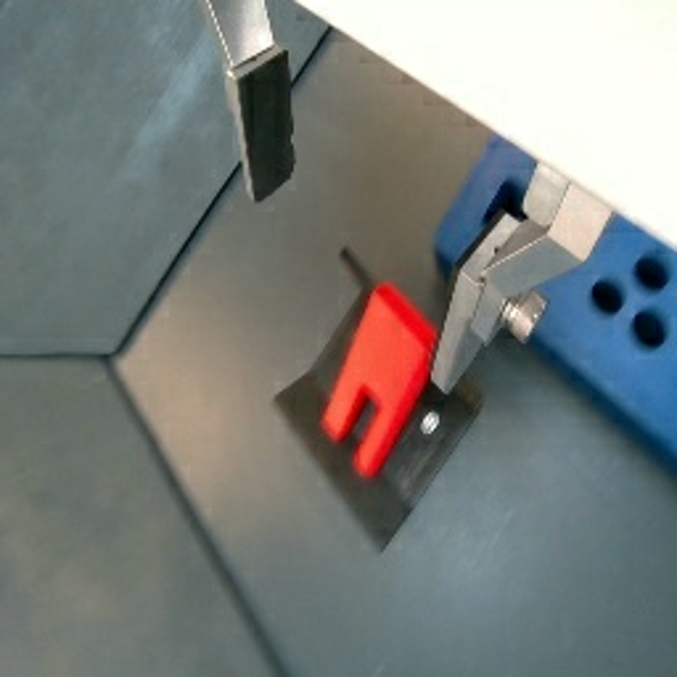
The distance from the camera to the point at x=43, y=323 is 0.405 metres.
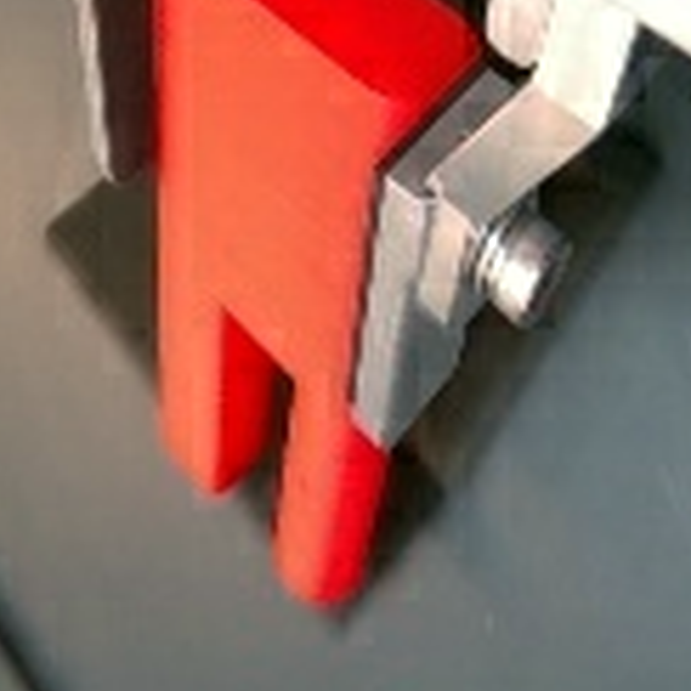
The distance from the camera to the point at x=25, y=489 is 0.305 metres.
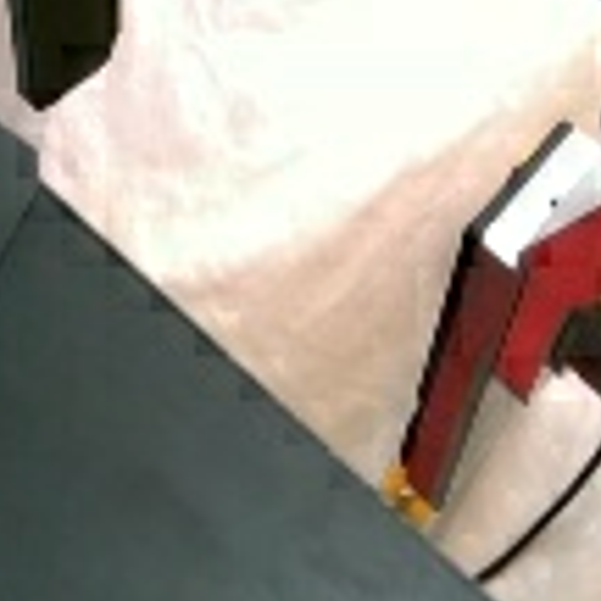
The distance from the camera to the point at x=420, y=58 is 0.617 metres.
